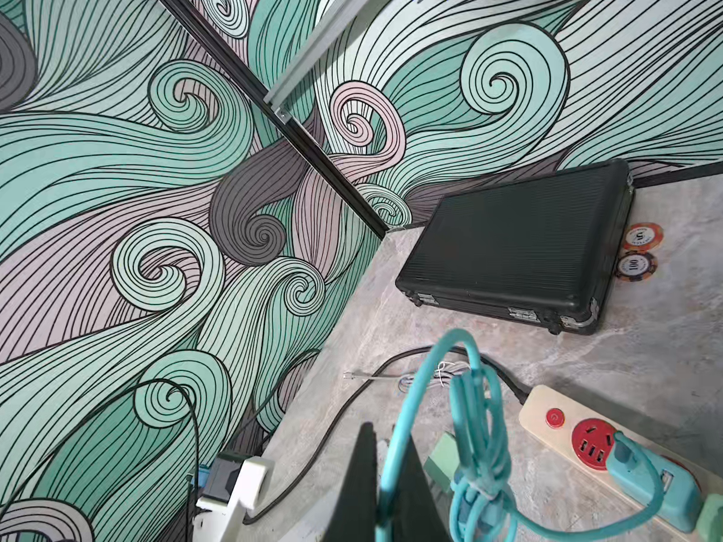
What depth does the camera see the surface at <116, 118> at (millimeters)? Format: JSON -> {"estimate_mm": 540}
What depth does the camera see the surface at <108, 458> at (millimeters)? Format: JSON -> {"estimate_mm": 527}
What depth does the camera see the surface at <442, 34> at (millimeters)? Format: JSON -> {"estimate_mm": 416}
What depth does the camera see the surface at <561, 41> at (millimeters)? Format: JSON -> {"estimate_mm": 355}
What depth does the camera see the surface at <674, 39> at (millimeters)? Format: JSON -> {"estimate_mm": 303}
What depth does the camera see the surface at <442, 203> at (millimeters)? Format: JSON -> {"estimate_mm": 570}
What's the camera's distance to the surface at <393, 127> (millimeters)? Format: JSON -> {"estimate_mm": 575}
distance from the surface at <116, 118> to the surface at <674, 39> (millimeters)? Format: JSON -> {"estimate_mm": 786}
